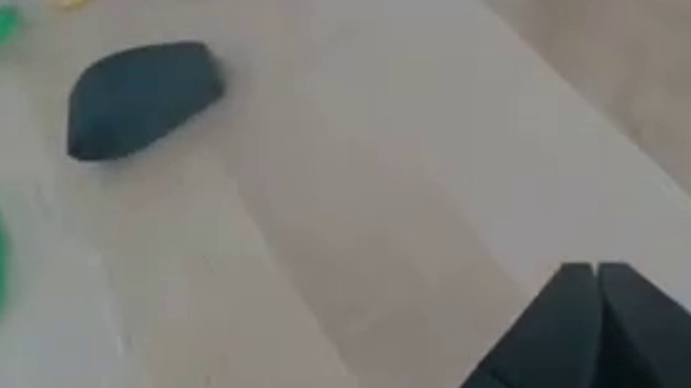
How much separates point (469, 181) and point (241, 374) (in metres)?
0.079

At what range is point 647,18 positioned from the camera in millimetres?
208

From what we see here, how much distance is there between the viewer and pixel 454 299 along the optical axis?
0.203m

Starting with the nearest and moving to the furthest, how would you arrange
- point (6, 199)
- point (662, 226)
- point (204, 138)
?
point (662, 226)
point (204, 138)
point (6, 199)

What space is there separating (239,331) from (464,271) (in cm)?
6.7

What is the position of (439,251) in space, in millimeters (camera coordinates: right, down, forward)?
(25, 15, 211)

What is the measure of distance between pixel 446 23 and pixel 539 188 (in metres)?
0.066

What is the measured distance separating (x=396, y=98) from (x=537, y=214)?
2.39 inches

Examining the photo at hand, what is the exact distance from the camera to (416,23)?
0.818ft

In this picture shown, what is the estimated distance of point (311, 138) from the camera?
25.0 centimetres

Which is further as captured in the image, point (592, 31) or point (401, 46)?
point (401, 46)

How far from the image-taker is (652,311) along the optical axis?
0.280ft

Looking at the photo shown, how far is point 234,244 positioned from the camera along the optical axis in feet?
0.812

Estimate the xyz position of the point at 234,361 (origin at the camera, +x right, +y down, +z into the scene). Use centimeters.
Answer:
(-2.8, 4.5, 22.9)

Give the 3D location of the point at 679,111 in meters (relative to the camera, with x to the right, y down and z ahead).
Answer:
(0.084, -0.021, 0.193)

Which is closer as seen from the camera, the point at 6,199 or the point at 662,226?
the point at 662,226

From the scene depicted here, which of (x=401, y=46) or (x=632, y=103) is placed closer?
(x=632, y=103)

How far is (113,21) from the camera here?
323mm

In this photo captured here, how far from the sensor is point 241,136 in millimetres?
265

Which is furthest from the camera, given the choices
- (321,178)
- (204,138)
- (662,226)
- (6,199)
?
(6,199)

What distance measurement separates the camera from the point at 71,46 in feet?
1.079

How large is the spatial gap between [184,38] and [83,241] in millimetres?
77

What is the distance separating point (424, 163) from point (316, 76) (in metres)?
0.054
